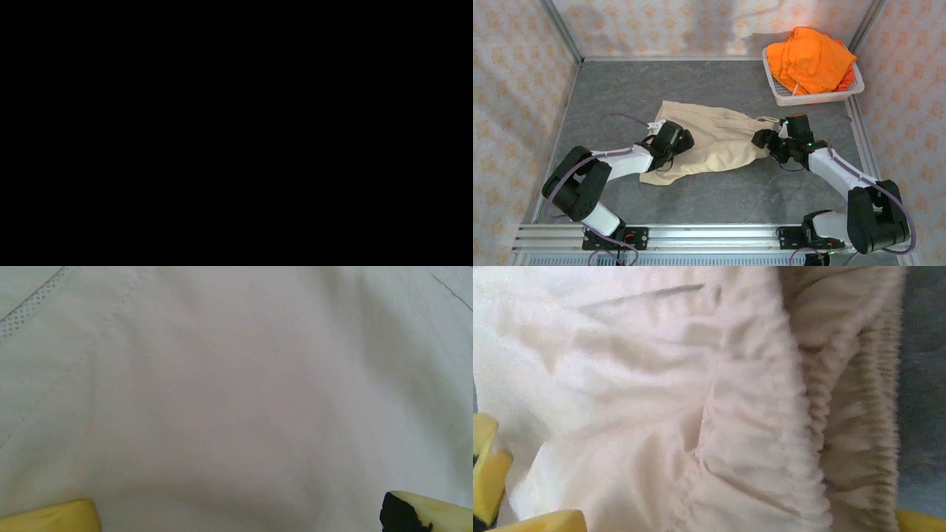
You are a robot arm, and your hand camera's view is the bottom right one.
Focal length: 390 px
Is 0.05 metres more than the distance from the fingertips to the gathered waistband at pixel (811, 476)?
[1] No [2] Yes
2
